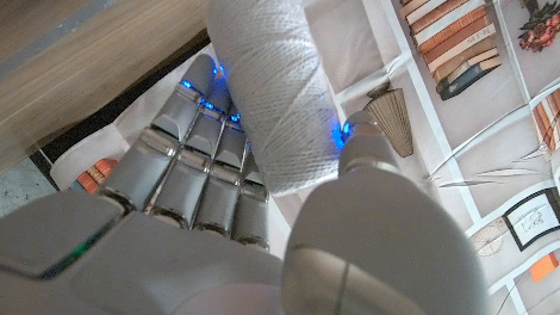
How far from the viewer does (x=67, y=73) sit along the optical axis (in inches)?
10.96

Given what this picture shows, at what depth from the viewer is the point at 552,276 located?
61.3 cm

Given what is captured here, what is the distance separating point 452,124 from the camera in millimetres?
522

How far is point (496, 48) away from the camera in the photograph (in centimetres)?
50.7

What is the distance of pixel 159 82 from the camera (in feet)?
1.386

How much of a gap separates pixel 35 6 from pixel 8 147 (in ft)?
0.974

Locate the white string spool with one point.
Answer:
(277, 79)

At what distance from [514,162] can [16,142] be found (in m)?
0.861

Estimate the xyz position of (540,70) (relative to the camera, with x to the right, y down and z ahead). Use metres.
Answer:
(0.478, -0.147, 0.535)

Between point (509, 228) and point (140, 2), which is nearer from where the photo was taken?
point (140, 2)

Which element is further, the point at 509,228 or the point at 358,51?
the point at 509,228

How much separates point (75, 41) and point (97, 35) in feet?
0.067

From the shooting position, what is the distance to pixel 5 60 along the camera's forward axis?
0.202 m

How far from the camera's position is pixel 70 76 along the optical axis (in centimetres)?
29.0

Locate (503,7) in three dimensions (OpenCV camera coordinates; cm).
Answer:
(38.5, -23.9, 50.1)

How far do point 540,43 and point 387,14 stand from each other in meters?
0.302

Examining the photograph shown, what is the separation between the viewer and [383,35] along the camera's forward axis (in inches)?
18.32

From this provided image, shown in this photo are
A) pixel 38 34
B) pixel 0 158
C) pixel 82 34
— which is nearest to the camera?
pixel 38 34
